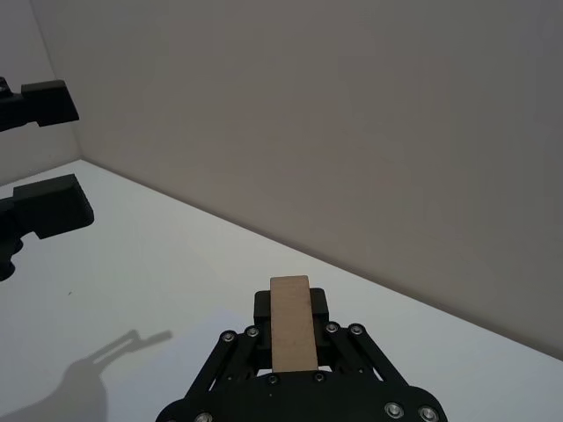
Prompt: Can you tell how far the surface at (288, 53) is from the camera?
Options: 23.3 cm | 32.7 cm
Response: 32.7 cm

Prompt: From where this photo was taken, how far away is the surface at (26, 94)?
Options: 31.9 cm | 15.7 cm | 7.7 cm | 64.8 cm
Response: 15.7 cm

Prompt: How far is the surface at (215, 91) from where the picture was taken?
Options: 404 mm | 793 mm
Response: 404 mm

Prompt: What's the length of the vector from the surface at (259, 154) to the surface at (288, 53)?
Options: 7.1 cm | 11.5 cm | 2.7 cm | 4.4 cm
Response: 11.5 cm

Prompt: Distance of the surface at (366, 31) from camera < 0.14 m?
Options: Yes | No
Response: No

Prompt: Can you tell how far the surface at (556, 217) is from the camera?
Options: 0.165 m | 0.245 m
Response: 0.245 m

